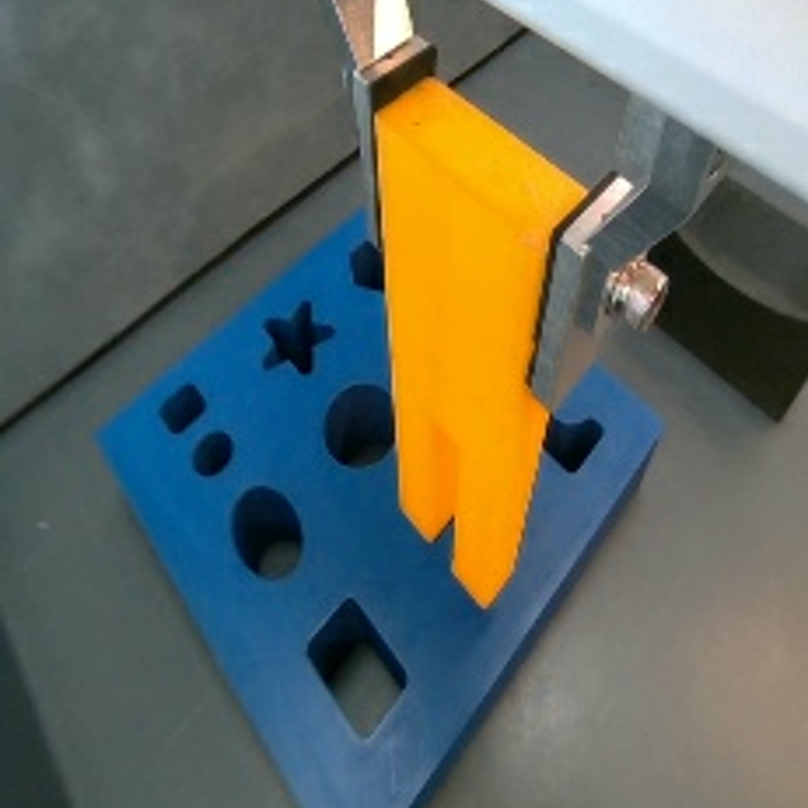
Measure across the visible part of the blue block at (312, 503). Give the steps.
Physical size ≈ 23.8 cm
Edge pixels: (147, 391), (524, 646)
Apparent size = √((524 − 147)² + (646 − 391)²) = 455 px
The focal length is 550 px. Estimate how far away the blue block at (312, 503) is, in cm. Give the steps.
Depth = focal length × physical size ÷ apparent size = 550 × 23.8 ÷ 455 = 28.8 cm
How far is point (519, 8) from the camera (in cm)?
8.1
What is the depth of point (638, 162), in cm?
10.1
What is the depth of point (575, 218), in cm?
10.9
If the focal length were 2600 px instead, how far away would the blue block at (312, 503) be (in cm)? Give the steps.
Depth = focal length × physical size ÷ apparent size = 2600 × 23.8 ÷ 455 = 136.0 cm
